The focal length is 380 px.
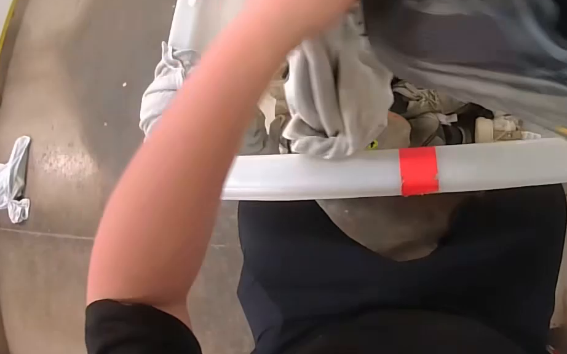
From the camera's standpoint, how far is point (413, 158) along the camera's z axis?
459 millimetres

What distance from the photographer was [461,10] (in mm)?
216

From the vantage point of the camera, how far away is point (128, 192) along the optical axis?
265mm

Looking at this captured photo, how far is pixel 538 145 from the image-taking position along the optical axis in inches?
15.93

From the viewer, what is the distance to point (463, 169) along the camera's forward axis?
434mm

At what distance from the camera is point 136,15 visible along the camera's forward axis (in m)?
1.602

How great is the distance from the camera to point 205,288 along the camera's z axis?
4.547ft

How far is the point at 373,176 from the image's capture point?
476mm

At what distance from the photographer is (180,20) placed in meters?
0.608
